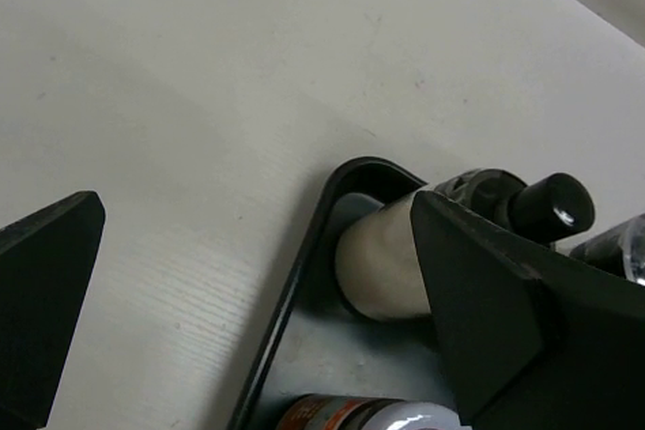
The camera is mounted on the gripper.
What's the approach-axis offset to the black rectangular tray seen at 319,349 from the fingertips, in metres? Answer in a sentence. The forward distance from the fingertips along the gripper's pointing direction to the black rectangular tray seen at 319,349 is 0.018 m.
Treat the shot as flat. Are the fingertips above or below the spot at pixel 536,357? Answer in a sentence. The fingertips appear above the spot at pixel 536,357 in the shot.
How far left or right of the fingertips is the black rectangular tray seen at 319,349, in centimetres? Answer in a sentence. The arm's lateral step to align the jaws with the black rectangular tray seen at 319,349 is 3.1 cm to the right.
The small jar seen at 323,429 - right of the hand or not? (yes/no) yes
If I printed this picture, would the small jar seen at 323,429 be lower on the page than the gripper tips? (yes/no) Yes.
